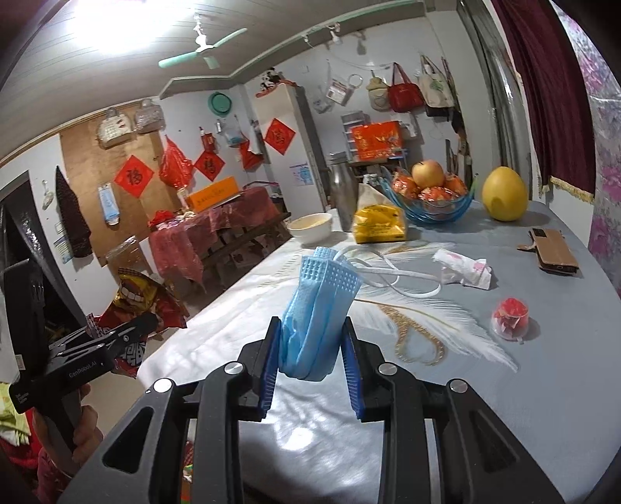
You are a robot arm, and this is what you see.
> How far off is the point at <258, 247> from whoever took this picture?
Approx. 252.3 cm.
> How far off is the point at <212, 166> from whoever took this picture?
Approx. 265.1 cm.
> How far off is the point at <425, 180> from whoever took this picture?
Approx. 51.6 cm.
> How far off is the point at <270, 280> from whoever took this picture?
Approx. 53.0 cm.
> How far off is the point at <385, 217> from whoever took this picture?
Approx. 53.6 cm.
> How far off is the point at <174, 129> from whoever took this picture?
Approx. 212.7 cm.
